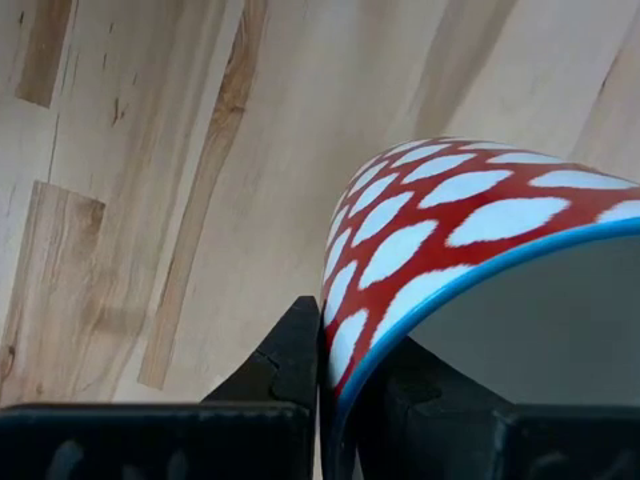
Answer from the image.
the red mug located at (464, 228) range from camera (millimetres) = 70
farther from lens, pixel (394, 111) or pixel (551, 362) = pixel (394, 111)
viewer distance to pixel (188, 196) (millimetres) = 231
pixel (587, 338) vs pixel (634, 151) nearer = pixel (587, 338)
